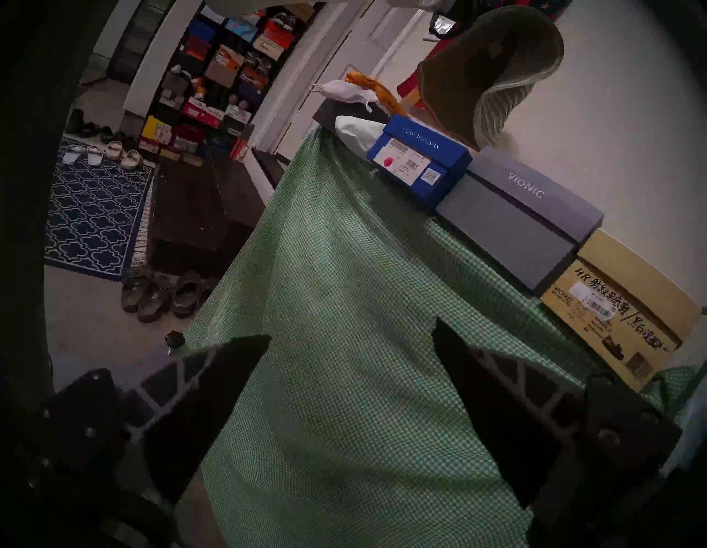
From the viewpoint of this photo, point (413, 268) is 1.4 feet away.
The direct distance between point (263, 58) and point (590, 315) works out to 7.6 feet.
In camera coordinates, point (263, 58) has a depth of 5.6 feet.
